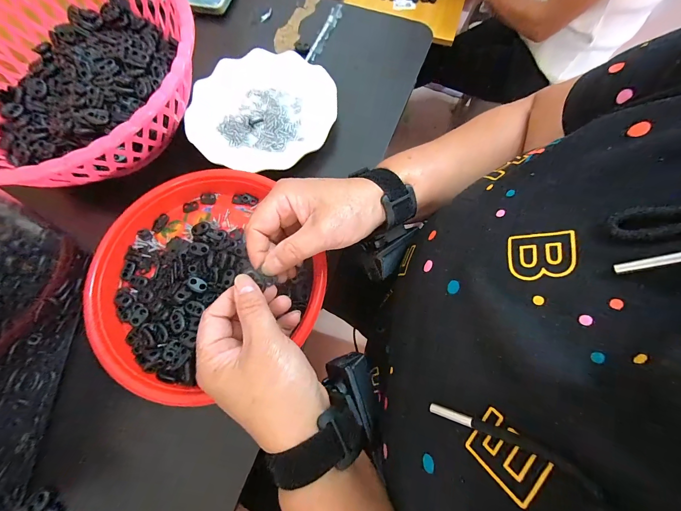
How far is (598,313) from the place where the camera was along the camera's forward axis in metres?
0.157

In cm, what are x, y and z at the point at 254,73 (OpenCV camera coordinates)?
(-11.7, -24.6, 41.0)

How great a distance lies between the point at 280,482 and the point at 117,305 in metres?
0.257

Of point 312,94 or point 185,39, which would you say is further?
point 312,94

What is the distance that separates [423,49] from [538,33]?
1.661 feet

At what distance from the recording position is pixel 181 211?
362 mm

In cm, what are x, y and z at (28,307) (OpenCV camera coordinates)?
(-28.0, 4.6, 27.1)

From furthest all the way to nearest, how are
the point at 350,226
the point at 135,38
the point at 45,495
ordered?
the point at 135,38
the point at 45,495
the point at 350,226

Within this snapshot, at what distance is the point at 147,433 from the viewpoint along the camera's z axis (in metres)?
0.342

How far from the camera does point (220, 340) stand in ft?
0.711

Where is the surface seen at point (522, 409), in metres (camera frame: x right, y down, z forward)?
(0.093, 0.079, 0.155)

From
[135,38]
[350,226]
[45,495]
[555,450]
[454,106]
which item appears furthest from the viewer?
[454,106]

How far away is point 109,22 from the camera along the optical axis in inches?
14.86

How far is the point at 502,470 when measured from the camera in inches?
5.78

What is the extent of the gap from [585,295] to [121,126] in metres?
0.373

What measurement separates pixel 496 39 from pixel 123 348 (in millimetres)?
1100

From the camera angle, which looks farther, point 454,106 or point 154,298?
point 454,106

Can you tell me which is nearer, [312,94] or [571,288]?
[571,288]

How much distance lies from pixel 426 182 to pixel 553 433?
0.647 feet

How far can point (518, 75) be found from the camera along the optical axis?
92.7cm

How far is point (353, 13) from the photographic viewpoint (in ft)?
1.514

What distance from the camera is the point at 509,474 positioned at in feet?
0.473

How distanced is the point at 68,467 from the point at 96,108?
1.183ft
